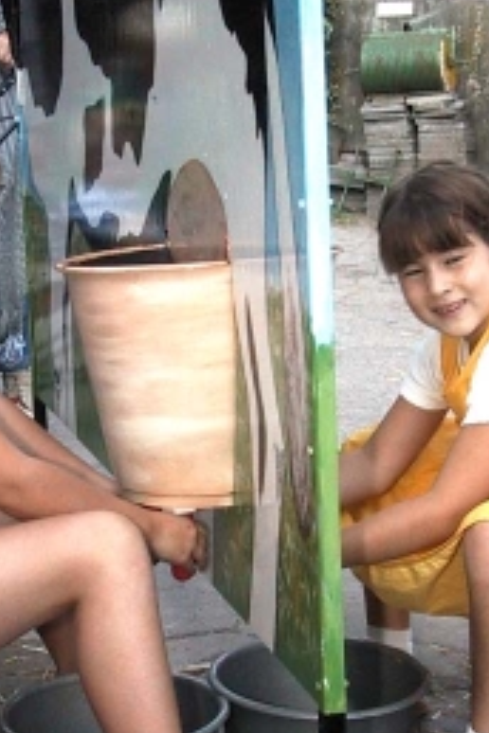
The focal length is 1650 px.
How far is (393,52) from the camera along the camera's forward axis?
1201 cm

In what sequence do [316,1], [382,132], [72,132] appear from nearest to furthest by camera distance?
1. [316,1]
2. [72,132]
3. [382,132]

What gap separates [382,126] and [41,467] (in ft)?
32.0

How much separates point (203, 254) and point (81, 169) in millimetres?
999

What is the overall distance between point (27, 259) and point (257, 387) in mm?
1973

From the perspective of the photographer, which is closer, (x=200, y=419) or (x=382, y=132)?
(x=200, y=419)

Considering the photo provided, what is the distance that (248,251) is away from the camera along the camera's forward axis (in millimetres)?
2507

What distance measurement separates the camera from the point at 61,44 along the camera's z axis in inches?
151

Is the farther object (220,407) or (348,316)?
(348,316)

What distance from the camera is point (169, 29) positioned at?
2893 millimetres

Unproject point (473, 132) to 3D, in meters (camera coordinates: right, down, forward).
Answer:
(1.74, -1.79, 12.58)

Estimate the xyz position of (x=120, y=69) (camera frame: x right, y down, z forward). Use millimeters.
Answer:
(-246, -592, 3264)

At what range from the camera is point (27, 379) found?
6.61 metres

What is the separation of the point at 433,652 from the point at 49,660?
2.84 feet

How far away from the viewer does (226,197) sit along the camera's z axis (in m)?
2.63

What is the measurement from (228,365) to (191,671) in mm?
1174

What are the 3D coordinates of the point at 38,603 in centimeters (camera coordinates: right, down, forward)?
(-31, 35, 246)

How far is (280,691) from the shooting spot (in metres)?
3.24

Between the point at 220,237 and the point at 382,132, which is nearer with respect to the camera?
the point at 220,237

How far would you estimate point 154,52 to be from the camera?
300 cm

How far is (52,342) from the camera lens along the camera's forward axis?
4.08 m

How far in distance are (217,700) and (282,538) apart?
66 cm

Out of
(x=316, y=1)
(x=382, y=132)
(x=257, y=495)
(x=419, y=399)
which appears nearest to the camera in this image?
(x=316, y=1)
